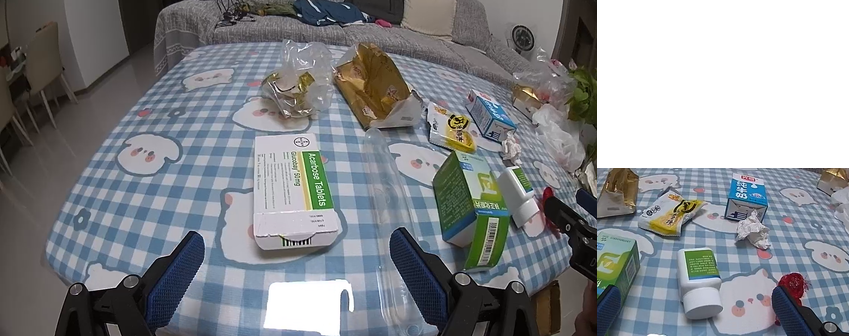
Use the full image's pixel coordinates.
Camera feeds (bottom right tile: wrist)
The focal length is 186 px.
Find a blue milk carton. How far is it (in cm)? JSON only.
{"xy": [746, 197], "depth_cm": 28.6}
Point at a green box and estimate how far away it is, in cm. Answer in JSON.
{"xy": [606, 272], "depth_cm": 16.0}
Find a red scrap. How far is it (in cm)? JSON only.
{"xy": [795, 284], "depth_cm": 19.0}
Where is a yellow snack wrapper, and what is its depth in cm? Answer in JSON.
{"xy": [672, 216], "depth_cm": 28.4}
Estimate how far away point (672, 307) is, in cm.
18.9
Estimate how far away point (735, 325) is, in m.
0.18
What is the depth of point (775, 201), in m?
0.38
